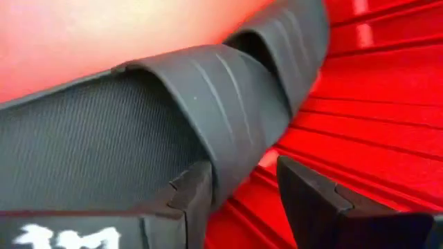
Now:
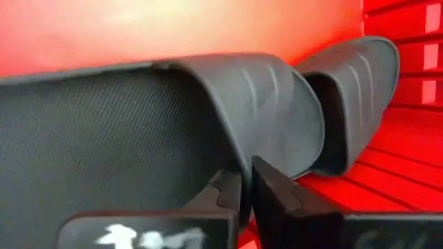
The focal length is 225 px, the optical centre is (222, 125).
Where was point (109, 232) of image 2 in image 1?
on the gripper
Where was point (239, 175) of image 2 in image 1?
on the gripper
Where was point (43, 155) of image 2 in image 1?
out of view
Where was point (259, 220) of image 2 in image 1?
on the gripper
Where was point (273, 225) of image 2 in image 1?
on the gripper
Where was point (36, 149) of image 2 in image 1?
out of view
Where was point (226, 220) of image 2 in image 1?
on the gripper
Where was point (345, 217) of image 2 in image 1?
on the gripper
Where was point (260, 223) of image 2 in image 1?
on the gripper
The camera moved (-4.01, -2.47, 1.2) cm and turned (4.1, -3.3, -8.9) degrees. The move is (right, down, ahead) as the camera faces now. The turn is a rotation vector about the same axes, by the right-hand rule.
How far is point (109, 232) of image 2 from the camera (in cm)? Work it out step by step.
In image 1: it moves with the camera, so can't triangulate
Depth by eye ≈ 3.6 cm
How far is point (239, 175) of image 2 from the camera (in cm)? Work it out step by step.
In image 1: it moves with the camera, so can't triangulate
Depth by eye ≈ 8.2 cm
